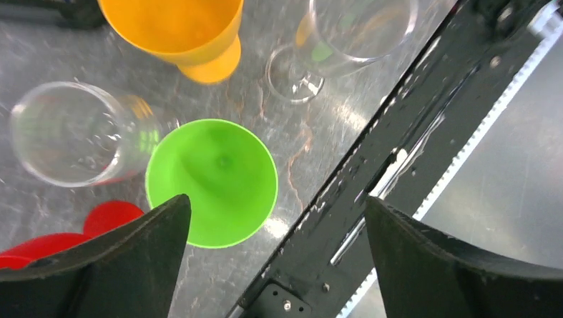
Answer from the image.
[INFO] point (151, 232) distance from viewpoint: 4.0 inches
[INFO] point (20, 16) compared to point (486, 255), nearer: Point (486, 255)
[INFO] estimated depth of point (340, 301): 15.4 inches
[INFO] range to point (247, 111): 14.0 inches
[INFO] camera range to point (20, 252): 7.8 inches
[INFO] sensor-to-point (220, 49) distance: 8.5 inches
